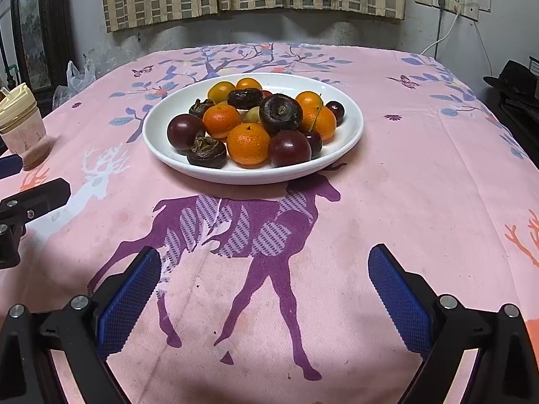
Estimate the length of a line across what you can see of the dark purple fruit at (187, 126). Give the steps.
Actual size ≈ 3.9 cm
Endpoints: (170, 143), (198, 117)
Apparent size = sqrt((198 - 170)^2 + (143 - 117)^2) = 38 px
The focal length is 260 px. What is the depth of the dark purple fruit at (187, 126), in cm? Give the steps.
Distance from the camera = focal length * actual size / apparent size = 260 * 3.9 / 38 = 26.7 cm
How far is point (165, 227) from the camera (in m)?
0.204
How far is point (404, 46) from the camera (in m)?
0.933
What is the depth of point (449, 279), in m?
0.143
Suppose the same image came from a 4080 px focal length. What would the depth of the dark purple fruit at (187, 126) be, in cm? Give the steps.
Distance from the camera = focal length * actual size / apparent size = 4080 * 3.9 / 38 = 418.7 cm
